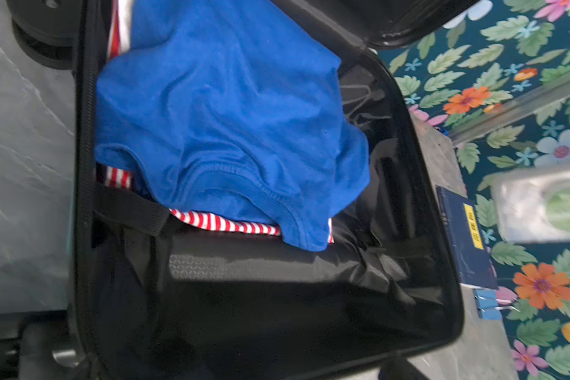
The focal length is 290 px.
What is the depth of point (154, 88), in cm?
19.8
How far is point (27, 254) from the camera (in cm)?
20.4
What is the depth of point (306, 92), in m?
0.32
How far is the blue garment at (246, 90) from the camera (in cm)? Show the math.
Real size ≈ 20.2 cm
Opposite edges: (205, 211), (276, 7)
Size in pixels = √((276 − 205)² + (211 − 7)²) = 216 px
Distance from the camera = focal length × real size ÷ size in pixels = 290 × 20.2 ÷ 216 = 27.1 cm
